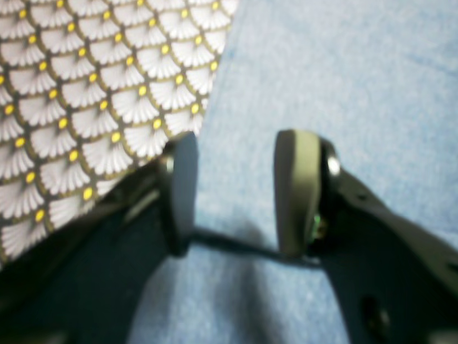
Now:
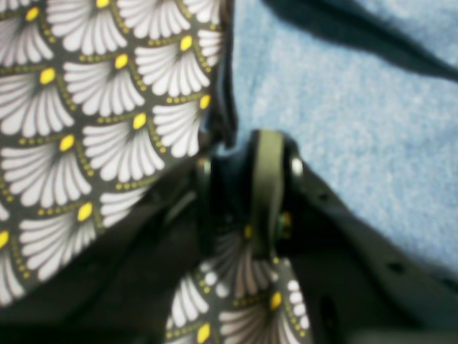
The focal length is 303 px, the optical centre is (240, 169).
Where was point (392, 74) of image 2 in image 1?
[284, 281]
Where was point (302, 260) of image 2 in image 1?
on the gripper
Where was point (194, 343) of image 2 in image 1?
out of view
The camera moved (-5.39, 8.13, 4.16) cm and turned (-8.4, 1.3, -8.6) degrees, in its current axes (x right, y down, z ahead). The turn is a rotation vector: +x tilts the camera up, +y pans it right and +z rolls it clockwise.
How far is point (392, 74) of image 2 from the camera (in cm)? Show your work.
Match in image 1: (284, 281)
Lens distortion: small
Without the rotation = (284, 281) rotated by (8.4, -1.3, 8.6) degrees = (262, 237)
Shift in y = 237 - 74 = 163 px
Pixels from centre = 237 - 169 = 68 px
Depth = (focal length * move down - pixels from centre * move ahead) / shift = (303 * 8.13 - 68 * 4.16) / 163 = (2463.39 - 282.88) / 163 = 2180.51 / 163 = 13.4 cm
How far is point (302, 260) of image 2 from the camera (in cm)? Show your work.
Match in image 1: it moves with the camera, so can't triangulate
Estimated depth ~ 8.8 cm
